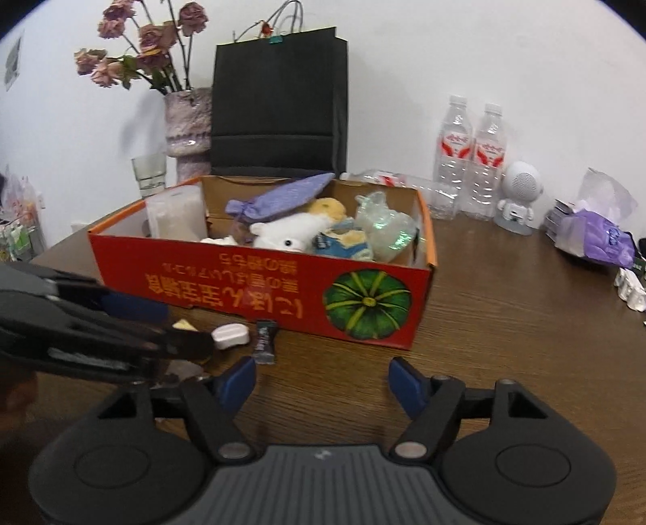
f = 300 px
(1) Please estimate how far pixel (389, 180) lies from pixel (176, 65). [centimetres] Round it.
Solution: 56 cm.
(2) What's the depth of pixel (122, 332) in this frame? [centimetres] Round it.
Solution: 11 cm.
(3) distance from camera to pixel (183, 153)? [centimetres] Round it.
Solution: 54 cm.
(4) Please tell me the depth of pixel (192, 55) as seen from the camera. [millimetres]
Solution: 519 mm.
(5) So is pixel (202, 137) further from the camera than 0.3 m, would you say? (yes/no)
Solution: Yes.
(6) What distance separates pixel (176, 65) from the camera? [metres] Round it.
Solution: 0.48 m.
